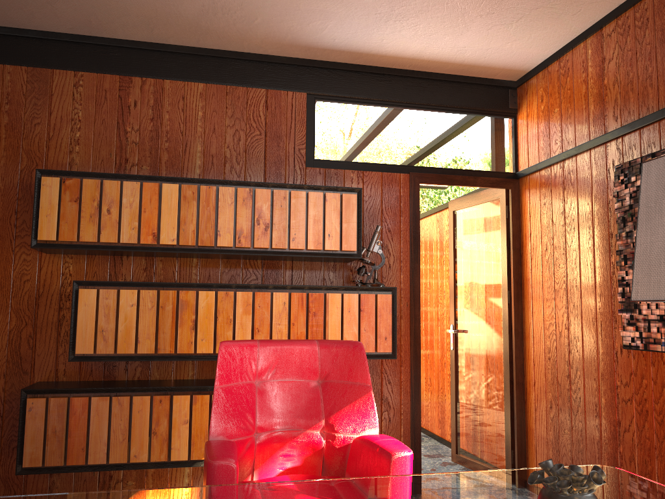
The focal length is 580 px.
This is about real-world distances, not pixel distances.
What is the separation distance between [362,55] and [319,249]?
1225mm

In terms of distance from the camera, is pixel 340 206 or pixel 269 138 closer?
pixel 340 206

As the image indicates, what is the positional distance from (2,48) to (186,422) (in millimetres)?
2226

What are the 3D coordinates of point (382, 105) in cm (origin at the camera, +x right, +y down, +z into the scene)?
(31, -89, 358)

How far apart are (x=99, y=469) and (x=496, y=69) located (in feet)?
10.4

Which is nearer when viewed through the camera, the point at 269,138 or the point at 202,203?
the point at 202,203

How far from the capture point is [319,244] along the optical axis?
3065 mm

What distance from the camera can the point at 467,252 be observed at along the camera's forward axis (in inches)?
162

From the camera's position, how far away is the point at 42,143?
123 inches

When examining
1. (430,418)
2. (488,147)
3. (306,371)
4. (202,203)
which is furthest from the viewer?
(430,418)

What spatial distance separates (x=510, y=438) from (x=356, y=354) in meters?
1.92

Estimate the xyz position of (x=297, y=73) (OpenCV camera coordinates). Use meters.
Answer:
(-0.21, -1.06, 3.47)

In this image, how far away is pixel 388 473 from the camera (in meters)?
1.70

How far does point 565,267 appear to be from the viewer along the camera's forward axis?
10.5 ft

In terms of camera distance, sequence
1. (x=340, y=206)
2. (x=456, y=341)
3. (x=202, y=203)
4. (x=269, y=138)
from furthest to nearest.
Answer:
(x=456, y=341) > (x=269, y=138) > (x=340, y=206) > (x=202, y=203)

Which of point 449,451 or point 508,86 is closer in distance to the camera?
point 508,86

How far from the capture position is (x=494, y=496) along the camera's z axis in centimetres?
136

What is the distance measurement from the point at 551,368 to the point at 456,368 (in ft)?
3.15

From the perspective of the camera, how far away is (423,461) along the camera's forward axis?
13.6 feet

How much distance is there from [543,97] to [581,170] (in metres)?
0.62

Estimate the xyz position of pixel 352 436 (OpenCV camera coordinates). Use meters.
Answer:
(0.07, 0.68, 2.08)

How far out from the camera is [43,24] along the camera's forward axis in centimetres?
308

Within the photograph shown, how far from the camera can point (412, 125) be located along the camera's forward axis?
362cm
